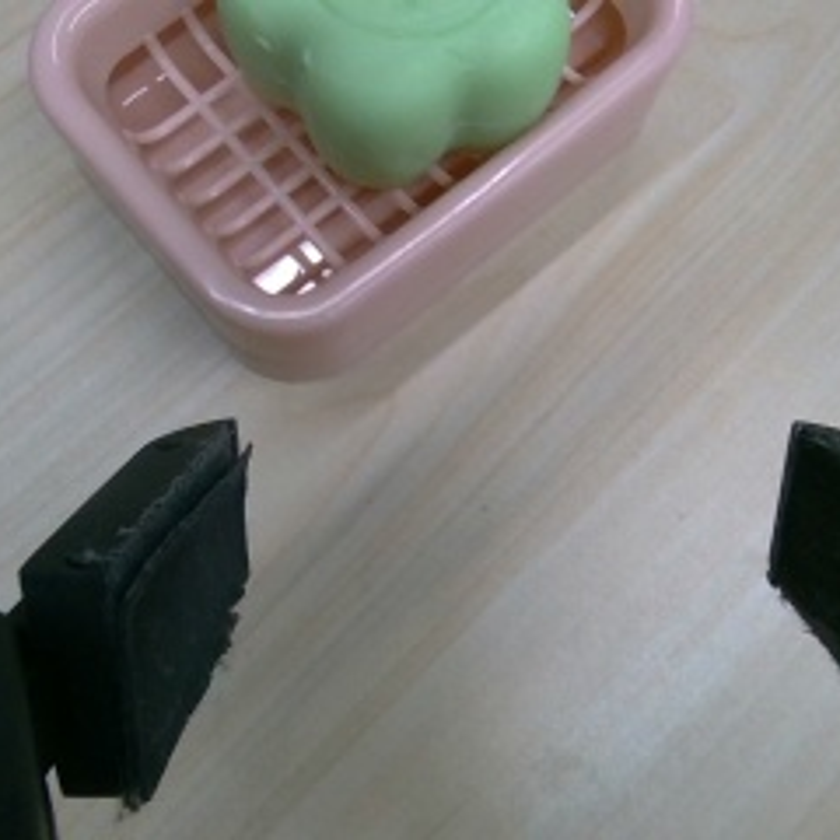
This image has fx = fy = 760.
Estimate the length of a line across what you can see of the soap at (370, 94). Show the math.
Physical span ≈ 5.7 cm
Opposite edges: (257, 94), (554, 94)
Apparent span = 554 - 257 = 297 px
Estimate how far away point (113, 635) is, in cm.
6.5
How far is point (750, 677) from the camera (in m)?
0.169
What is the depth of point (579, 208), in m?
0.182
